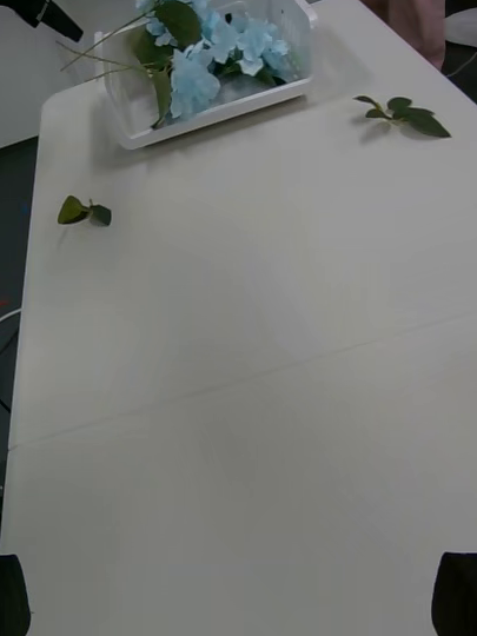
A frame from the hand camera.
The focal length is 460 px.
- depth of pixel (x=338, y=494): 41.4 centimetres
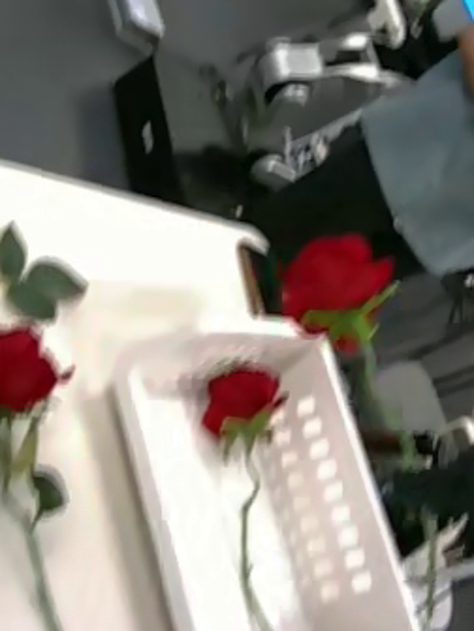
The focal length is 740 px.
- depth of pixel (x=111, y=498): 65.2 centimetres
